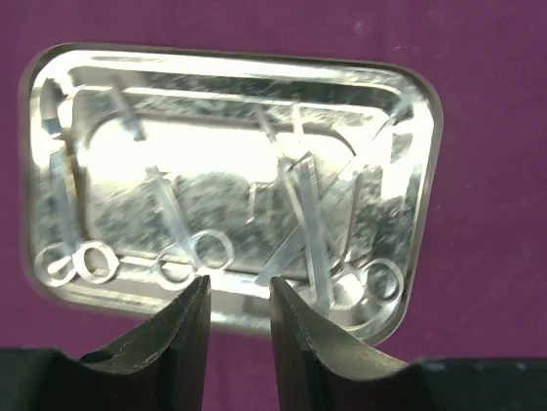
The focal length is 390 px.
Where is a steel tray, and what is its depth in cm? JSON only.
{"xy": [357, 126], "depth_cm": 22.4}
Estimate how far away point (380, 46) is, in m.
0.215
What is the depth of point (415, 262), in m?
0.231
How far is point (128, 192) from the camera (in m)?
0.250
